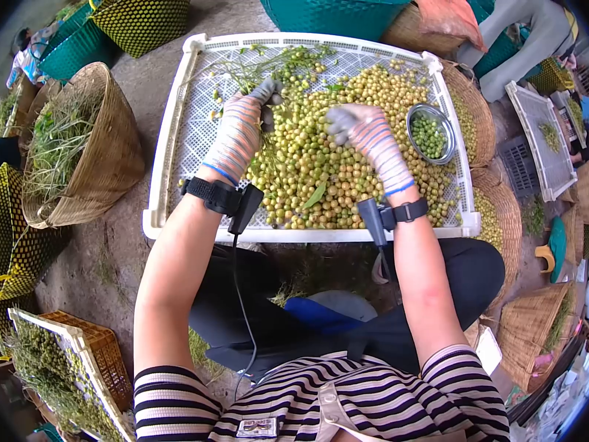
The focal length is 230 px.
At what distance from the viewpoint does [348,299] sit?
572 millimetres

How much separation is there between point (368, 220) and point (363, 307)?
0.357m

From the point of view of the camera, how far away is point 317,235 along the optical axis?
1.451ft

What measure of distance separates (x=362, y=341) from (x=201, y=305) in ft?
0.960

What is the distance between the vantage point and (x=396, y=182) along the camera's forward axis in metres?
0.289

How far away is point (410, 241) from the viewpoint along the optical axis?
11.66 inches

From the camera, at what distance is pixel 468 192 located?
0.490 meters

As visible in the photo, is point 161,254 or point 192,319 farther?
point 192,319

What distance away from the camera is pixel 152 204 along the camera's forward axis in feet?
1.397

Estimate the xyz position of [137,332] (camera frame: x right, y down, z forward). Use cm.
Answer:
(-17.0, 12.2, 18.0)

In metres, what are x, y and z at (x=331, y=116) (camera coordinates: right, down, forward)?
(0.056, -0.158, 0.316)

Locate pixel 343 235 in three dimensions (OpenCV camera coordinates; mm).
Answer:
(98, 29, 448)

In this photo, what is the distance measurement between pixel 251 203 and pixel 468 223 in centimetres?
57.1

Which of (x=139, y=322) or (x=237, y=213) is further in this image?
(x=237, y=213)

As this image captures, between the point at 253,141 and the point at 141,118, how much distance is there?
2.993 feet

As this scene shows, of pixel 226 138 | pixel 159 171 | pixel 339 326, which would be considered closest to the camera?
pixel 226 138

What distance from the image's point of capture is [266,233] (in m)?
0.440

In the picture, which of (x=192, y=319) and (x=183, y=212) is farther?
(x=192, y=319)

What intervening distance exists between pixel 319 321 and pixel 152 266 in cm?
45.5

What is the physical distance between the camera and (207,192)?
0.805ft

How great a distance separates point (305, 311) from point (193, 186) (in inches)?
17.32

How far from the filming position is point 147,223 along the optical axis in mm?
402

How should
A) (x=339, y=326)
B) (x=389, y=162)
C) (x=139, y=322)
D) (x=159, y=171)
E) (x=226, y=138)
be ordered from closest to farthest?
(x=139, y=322), (x=226, y=138), (x=389, y=162), (x=159, y=171), (x=339, y=326)
